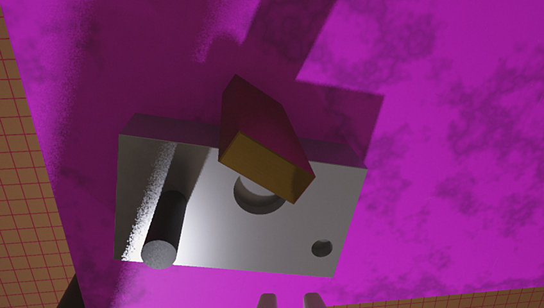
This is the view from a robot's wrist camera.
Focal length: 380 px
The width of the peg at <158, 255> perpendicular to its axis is 2 centimetres.
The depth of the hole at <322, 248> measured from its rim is 1 centimetre.
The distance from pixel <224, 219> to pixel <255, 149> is 13 centimetres.
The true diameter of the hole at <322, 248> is 2 centimetres.
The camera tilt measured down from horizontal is 66°.
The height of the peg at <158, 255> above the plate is 6 centimetres.
